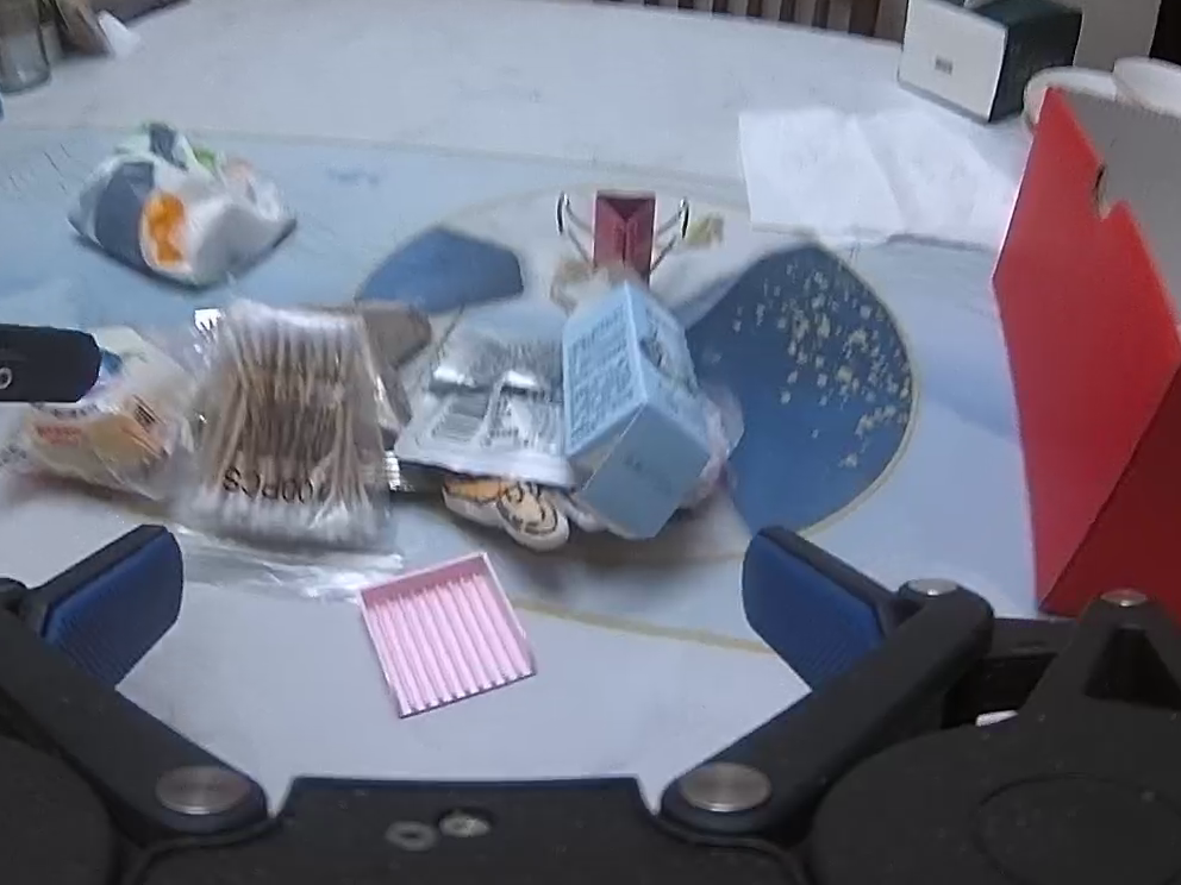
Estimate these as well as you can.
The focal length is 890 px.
Q: Is a small cleared corner of the counter enough for the tissue box near (985,51) if it's enough for the pink card near (445,632)?
A: no
Q: If someone claimed the pink card near (445,632) is larger than the tissue box near (985,51), would they be in error?
A: yes
Q: Two claims: the red binder clip near (624,230) is to the left of the pink card near (445,632), or the red binder clip near (624,230) is to the right of the pink card near (445,632), from the camera's view. Which direction appears in the true claim: left or right?
A: right
